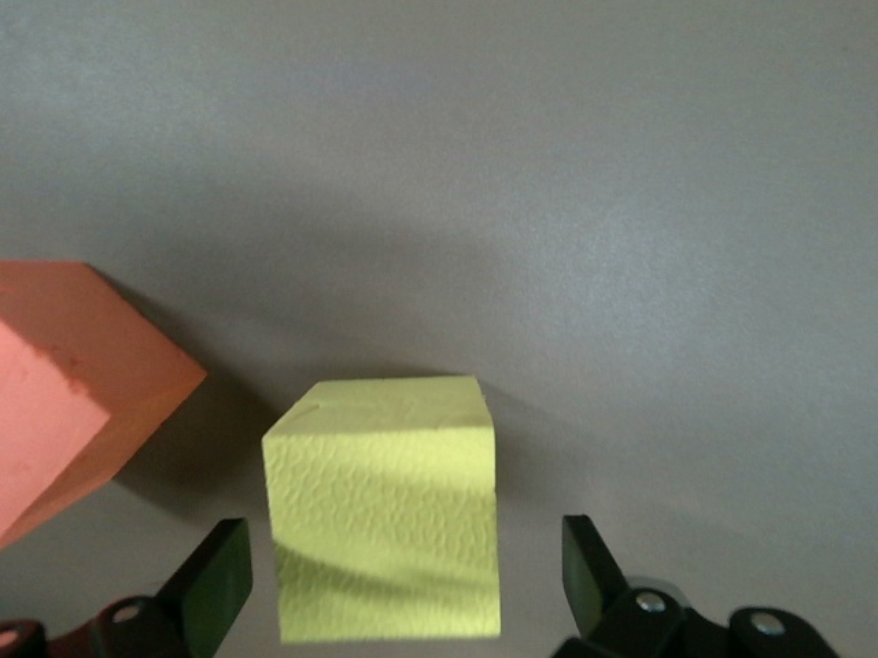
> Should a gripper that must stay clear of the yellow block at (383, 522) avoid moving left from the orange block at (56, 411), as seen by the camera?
No.
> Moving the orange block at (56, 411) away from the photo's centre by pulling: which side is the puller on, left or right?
Left.
